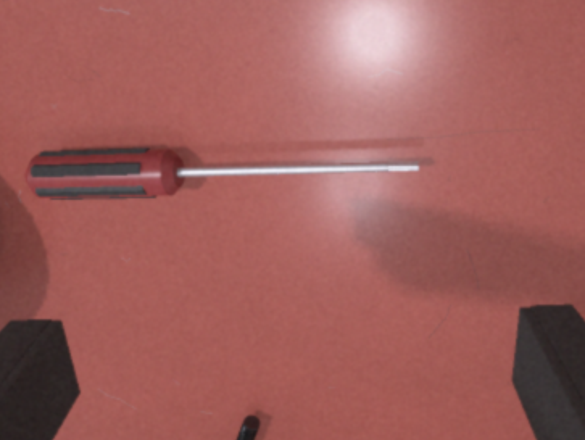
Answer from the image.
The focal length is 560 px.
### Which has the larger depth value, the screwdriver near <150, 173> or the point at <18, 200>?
The point at <18, 200> lies farther out.

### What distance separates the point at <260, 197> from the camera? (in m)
0.206 m or so.

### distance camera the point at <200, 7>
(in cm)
The point at <200, 7> sits about 17.5 cm away.

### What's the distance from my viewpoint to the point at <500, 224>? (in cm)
The depth is 19.3 cm.

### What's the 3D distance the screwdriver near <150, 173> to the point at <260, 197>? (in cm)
They're about 3.9 cm apart.

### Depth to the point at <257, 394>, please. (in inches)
I'd estimate 10.2 in.

